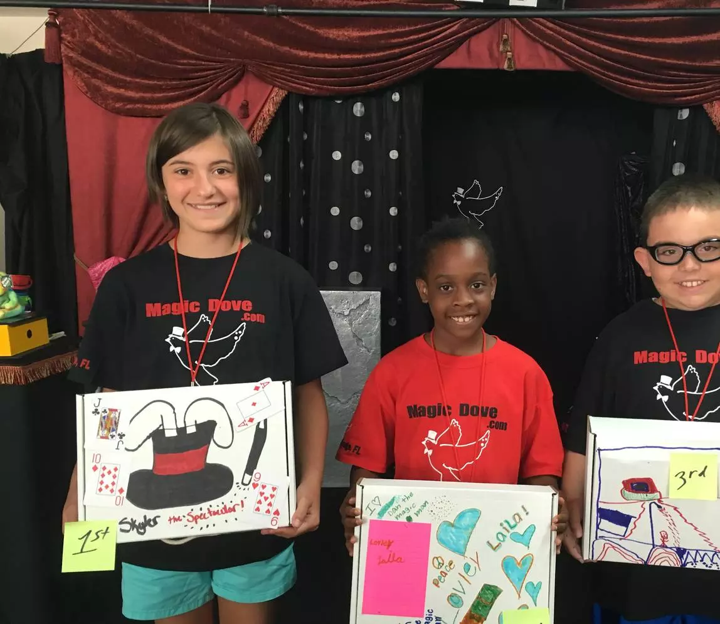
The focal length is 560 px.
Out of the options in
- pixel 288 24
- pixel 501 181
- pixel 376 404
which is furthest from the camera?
pixel 501 181

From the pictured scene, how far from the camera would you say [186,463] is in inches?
39.6

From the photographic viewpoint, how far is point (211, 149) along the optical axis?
1.08 m

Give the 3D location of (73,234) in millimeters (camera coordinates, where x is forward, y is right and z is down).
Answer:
(2330, -1188, -320)

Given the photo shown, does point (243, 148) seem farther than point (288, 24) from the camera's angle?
No

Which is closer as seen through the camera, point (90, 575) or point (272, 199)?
point (90, 575)

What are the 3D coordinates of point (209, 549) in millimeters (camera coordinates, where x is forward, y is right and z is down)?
(1107, -297, 469)

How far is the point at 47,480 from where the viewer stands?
1.64 meters

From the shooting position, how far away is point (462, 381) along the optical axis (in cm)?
125

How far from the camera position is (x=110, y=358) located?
3.68 feet

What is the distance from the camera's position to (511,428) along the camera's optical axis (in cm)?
122

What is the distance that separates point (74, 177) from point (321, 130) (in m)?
1.01

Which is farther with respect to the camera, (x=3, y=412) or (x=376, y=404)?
(x=3, y=412)

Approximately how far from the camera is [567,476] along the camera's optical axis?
1.23 meters

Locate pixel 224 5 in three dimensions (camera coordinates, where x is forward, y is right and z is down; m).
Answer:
(1.72, -0.41, -0.94)

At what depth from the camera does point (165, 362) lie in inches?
42.6

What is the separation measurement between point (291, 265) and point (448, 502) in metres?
0.56

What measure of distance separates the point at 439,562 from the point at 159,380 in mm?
637

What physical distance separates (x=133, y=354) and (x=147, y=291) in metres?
0.13

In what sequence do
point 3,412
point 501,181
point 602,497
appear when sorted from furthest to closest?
point 501,181, point 3,412, point 602,497

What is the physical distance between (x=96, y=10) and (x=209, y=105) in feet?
4.60

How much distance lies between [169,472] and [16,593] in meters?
1.02

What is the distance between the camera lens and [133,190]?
2.25 metres
